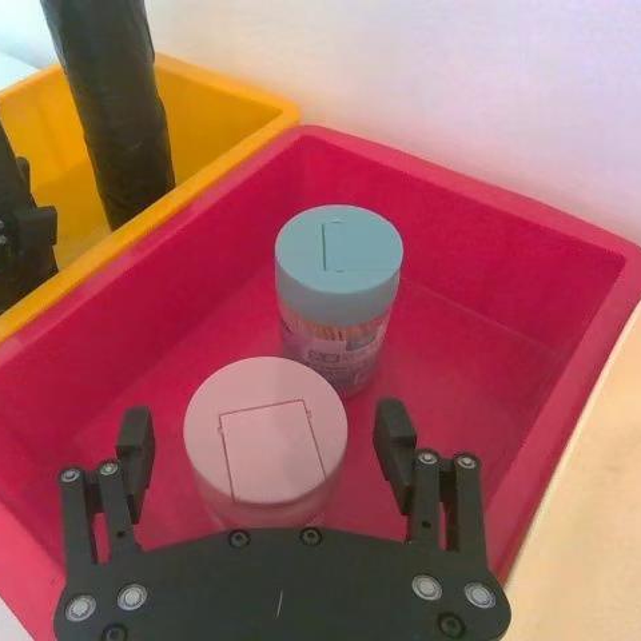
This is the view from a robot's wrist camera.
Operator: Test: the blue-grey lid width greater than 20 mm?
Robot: yep
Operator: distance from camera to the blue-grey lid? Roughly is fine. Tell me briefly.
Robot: That's 199 mm.
